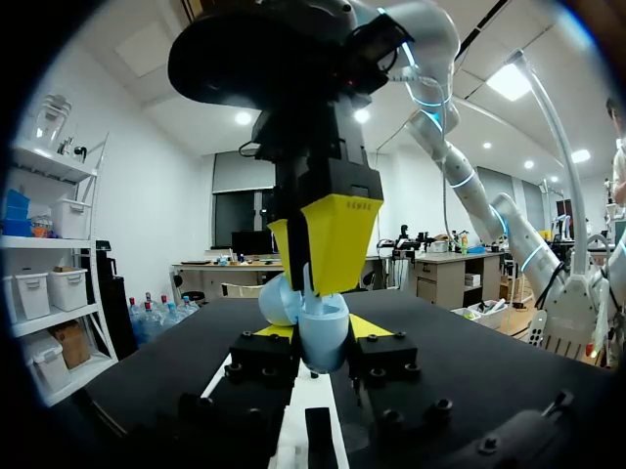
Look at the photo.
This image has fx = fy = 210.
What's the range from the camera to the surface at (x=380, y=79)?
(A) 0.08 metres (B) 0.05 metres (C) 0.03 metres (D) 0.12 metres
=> A
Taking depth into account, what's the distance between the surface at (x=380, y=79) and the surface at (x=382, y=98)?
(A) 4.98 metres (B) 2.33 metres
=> B
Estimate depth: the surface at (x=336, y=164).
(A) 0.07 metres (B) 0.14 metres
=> A
